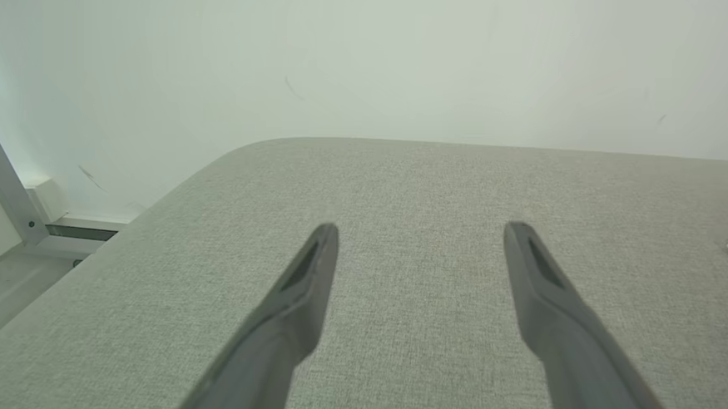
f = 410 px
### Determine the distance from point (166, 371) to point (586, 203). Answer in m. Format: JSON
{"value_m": 0.333}

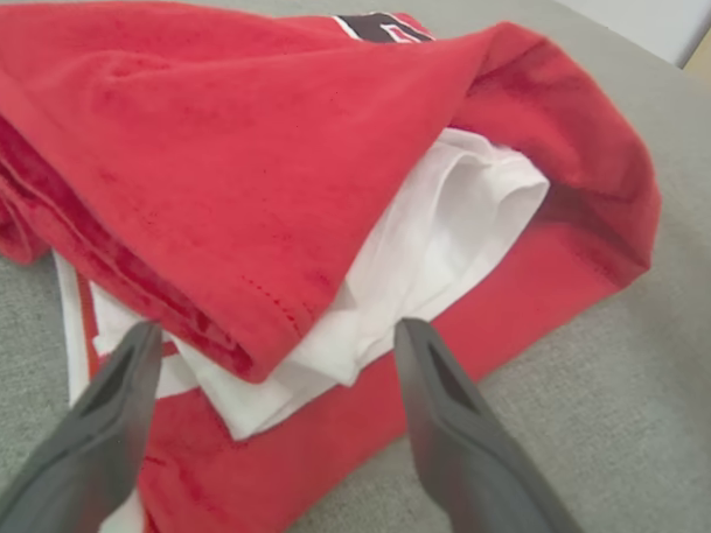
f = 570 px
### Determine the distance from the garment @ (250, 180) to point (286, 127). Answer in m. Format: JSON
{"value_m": 0.022}

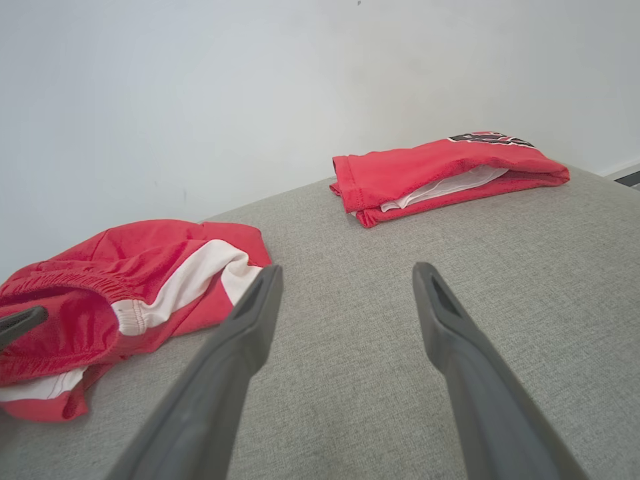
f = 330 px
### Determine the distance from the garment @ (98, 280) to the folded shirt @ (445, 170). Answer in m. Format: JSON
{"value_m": 0.285}

